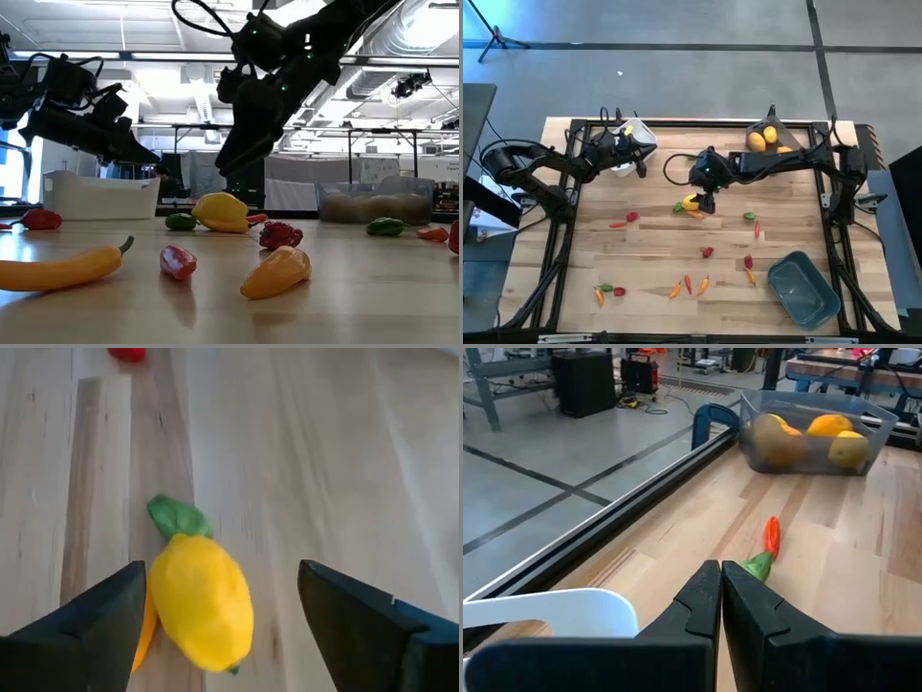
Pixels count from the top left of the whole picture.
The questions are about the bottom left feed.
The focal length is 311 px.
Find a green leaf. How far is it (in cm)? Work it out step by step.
Position in the image: (178, 519)
Endpoints: (148, 510), (211, 534)
Size in pixels = √((211 − 148)² + (534 − 510)²) = 67 px
Physical size ≈ 4.1 cm
Distance from the camera = focal length × physical size ÷ size in pixels = 311 × 4.1 ÷ 67 = 19.0 cm
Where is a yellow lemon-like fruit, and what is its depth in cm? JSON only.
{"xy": [201, 598], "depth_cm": 14.1}
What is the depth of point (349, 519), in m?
0.190
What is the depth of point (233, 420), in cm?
22.3
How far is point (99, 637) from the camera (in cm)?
6.5
